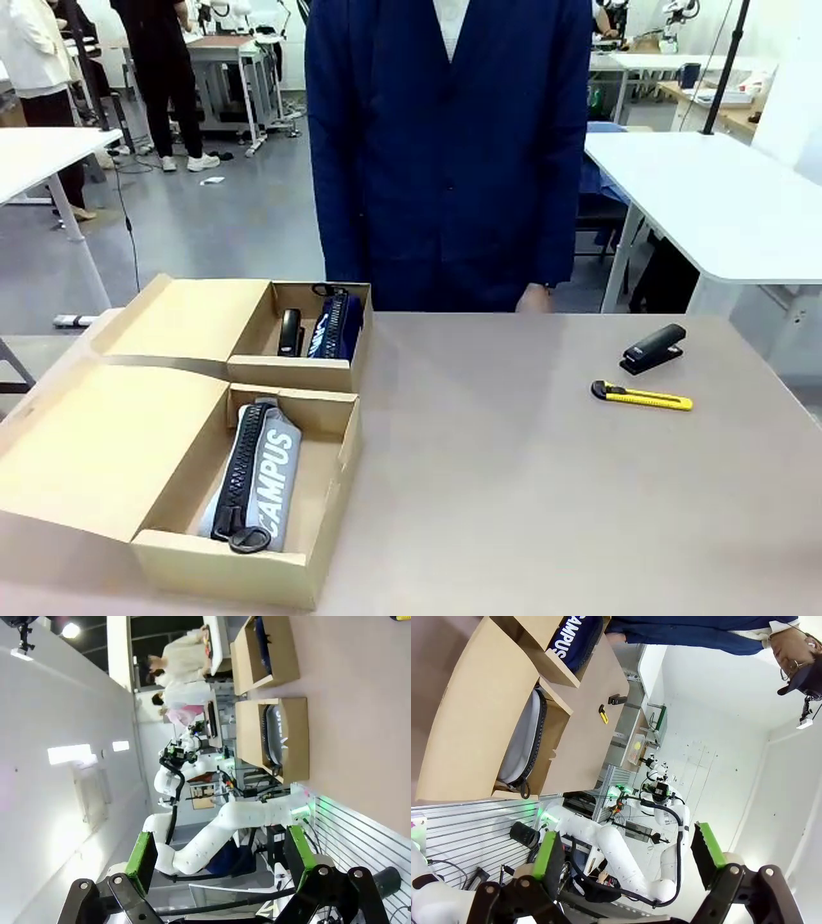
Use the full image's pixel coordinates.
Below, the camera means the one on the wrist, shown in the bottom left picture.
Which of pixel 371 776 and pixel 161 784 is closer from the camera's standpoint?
pixel 371 776

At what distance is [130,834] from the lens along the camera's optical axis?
13.957 ft

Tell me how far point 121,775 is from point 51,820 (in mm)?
2508

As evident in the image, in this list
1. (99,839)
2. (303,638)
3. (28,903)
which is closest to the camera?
(303,638)

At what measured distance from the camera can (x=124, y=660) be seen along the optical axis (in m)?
5.527

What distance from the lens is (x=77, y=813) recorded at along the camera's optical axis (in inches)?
95.47

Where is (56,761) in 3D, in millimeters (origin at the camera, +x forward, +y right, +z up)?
(2163, -1590, 143)

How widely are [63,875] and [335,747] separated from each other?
243.3cm

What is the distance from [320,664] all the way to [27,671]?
7.956 ft

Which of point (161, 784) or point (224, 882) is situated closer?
point (161, 784)

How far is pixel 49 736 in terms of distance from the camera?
206.3 cm

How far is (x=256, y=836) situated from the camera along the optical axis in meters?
2.894

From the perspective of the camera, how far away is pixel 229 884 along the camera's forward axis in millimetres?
3707

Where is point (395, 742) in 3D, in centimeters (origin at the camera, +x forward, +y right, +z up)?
(30.1, 32.1, 5.4)

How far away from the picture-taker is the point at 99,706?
11.763ft

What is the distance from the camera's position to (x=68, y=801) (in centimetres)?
229.0

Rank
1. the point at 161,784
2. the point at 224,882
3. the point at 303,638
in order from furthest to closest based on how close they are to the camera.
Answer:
the point at 224,882, the point at 161,784, the point at 303,638

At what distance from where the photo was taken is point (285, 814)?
3.084 feet

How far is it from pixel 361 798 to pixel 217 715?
1.963 m

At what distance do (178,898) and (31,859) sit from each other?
277.6cm

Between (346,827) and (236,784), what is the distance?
1.838 metres

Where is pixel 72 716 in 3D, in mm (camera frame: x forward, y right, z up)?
(2591, -1691, 733)

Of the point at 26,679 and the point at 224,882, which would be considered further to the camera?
the point at 224,882
